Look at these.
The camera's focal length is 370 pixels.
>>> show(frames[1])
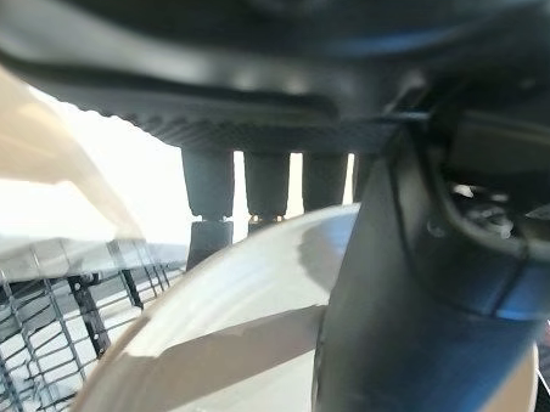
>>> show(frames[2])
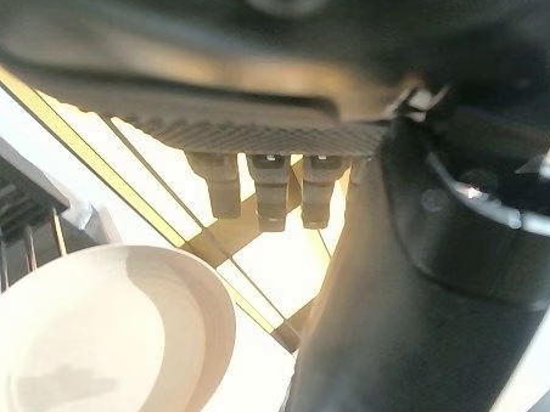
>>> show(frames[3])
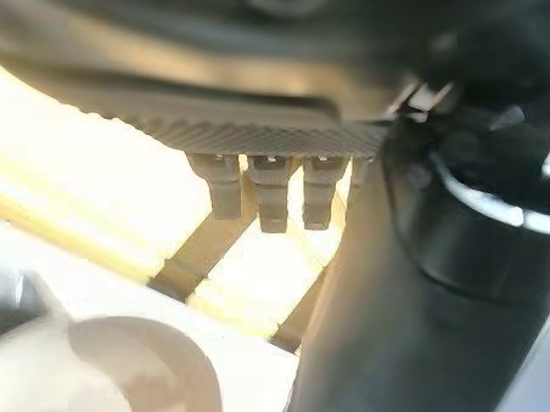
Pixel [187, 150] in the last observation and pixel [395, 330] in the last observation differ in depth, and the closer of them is pixel [395, 330] in the last observation.
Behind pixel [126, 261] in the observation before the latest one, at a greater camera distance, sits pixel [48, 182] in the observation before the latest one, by 13.8 centimeters.
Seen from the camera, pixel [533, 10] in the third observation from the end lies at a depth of 5.0 centimeters.
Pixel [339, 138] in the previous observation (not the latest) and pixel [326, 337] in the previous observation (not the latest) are 3.8 centimeters apart.
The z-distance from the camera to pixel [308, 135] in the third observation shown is 6.7 centimeters.
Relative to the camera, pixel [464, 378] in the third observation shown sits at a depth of 5.6 centimeters.
